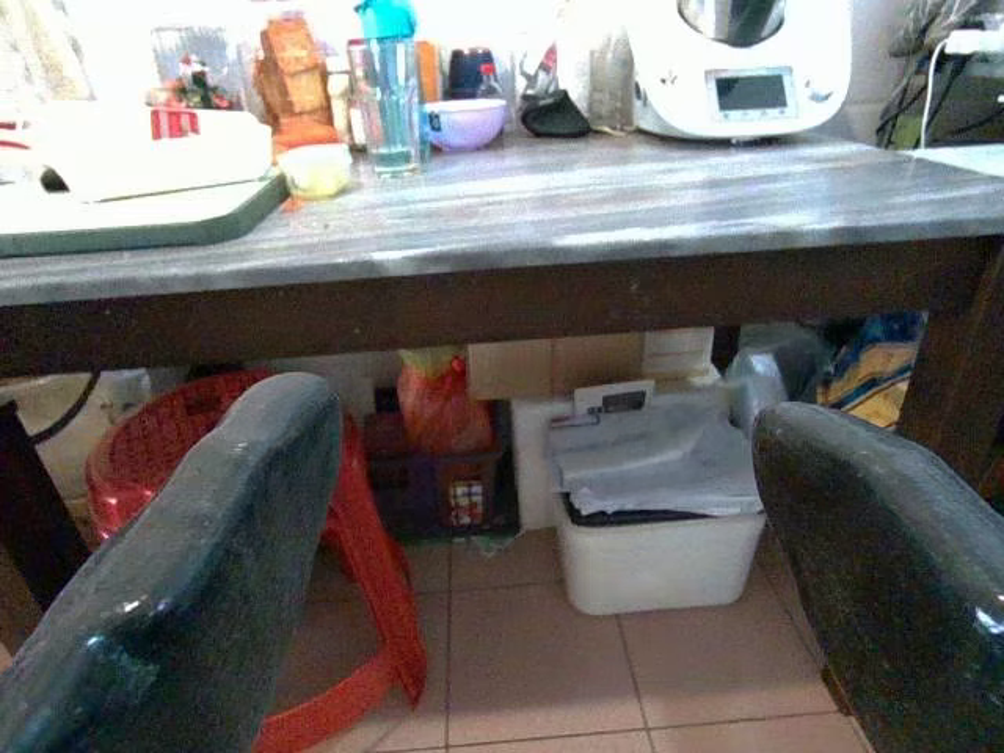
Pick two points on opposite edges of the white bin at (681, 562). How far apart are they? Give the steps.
True span ≈ 28.5 cm
Opposite edges: (561, 557), (749, 566)
Span in the image = √((749 − 561)² + (566 − 557)²) = 188 px
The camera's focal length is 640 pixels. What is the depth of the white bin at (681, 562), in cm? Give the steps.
Depth = focal length × true span ÷ span in the image = 640 × 28.5 ÷ 188 = 97.0 cm
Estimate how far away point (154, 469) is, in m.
0.700
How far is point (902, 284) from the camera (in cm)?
53.6
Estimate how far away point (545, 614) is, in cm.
101.4
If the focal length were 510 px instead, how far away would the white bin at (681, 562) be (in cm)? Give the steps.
Depth = focal length × true span ÷ span in the image = 510 × 28.5 ÷ 188 = 77.3 cm
